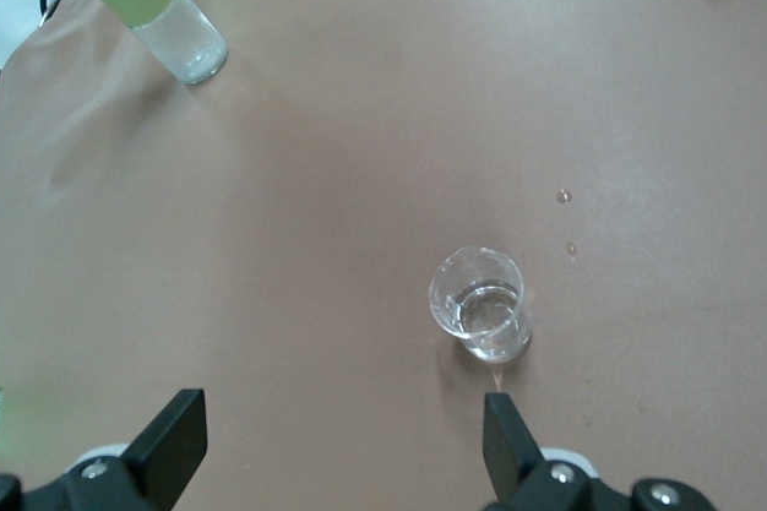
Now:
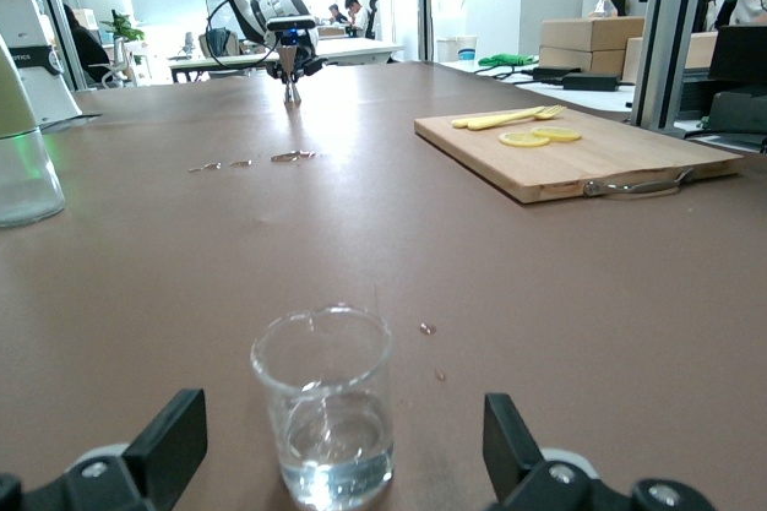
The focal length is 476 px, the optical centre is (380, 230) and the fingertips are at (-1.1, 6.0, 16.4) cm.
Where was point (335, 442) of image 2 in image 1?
[490, 315]
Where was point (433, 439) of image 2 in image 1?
[561, 309]
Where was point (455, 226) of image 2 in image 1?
[605, 35]
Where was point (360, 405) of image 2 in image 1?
[504, 291]
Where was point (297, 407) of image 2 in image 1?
[462, 300]
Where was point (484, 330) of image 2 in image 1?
[617, 195]
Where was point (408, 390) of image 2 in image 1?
[543, 263]
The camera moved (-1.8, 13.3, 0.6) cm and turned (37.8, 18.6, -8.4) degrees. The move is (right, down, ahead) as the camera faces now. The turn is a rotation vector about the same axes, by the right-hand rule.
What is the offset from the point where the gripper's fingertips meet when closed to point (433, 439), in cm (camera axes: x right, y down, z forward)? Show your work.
In image 1: (561, 309)
Lens distortion: small
With the camera's turn undone = (561, 309) rotated by (-37.8, -18.6, 8.4) degrees = (387, 747)
Parallax in y = 747 - 439 = 308 px
Pixels from centre = 747 - 230 = 517 px
Depth = (focal length · move down - pixels from centre · move ahead) / parallax = (476 · 13.3 - 517 · 0.6) / 308 = (6330.8 - 310.2) / 308 = 6020.6 / 308 = 19.5 cm
Right of the camera = (x - centre x) · depth / focal length = (433 - 380) · 19.5 / 476 = 2.2 cm
Down from the camera = (y - centre y) · depth / focal length = (439 - 230) · 19.5 / 476 = 8.6 cm
From the fingertips = (right, down, depth) - fingertips = (2.2, 8.6, 19.5) - (-1.1, 6.0, 16.4) = (3.3, 2.6, 3.1) cm
Would the fingertips close on that exact spot? no
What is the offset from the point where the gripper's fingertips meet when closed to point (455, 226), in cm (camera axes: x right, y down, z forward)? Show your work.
In image 1: (605, 35)
Lens distortion: small
With the camera's turn undone = (605, 35) rotated by (-37.8, -18.6, 8.4) degrees = (429, 387)
Parallax in y = 387 - 226 = 161 px
Pixels from centre = 387 - 230 = 157 px
Depth = (focal length · move down - pixels from centre · move ahead) / parallax = (476 · 13.3 - 157 · 0.6) / 161 = (6330.8 - 94.2) / 161 = 6236.6 / 161 = 38.7 cm
Right of the camera = (x - centre x) · depth / focal length = (455 - 380) · 38.7 / 476 = 6.1 cm
Down from the camera = (y - centre y) · depth / focal length = (226 - 230) · 38.7 / 476 = -0.3 cm
From the fingertips = (right, down, depth) - fingertips = (6.1, -0.3, 38.7) - (-1.1, 6.0, 16.4) = (7.2, -6.3, 22.3) cm
Would the fingertips close on that exact spot? no
